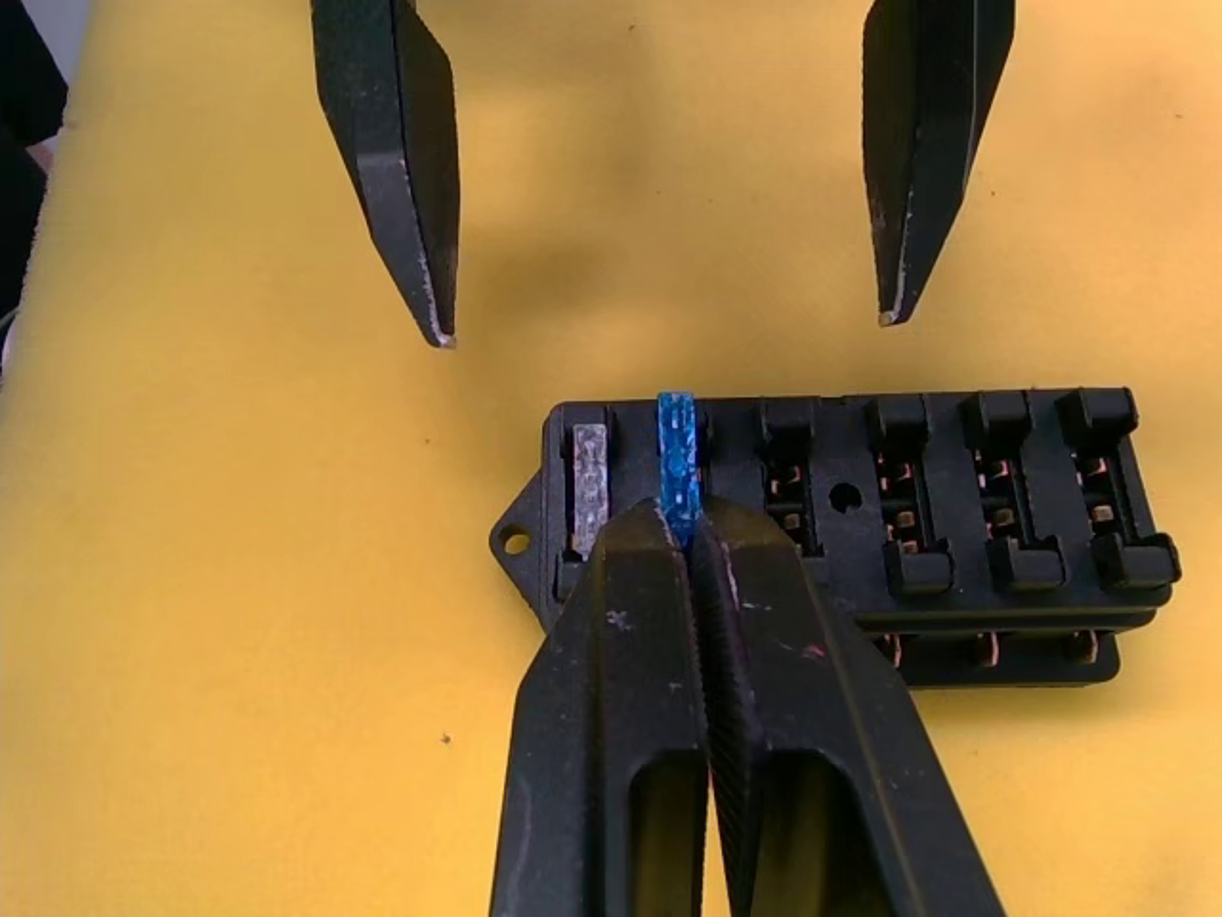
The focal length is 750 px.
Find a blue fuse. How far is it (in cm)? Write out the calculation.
Location: (676, 405)
Edges: (676, 394), (683, 547)
Span in the image = √((683 - 676)² + (547 - 394)²) = 153 px
Real span ≈ 2.1 cm
Depth = focal length × real span / span in the image = 750 × 2.1 / 153 = 10.3 cm
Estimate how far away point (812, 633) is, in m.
0.067
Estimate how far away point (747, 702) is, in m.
0.061
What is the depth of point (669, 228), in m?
0.152
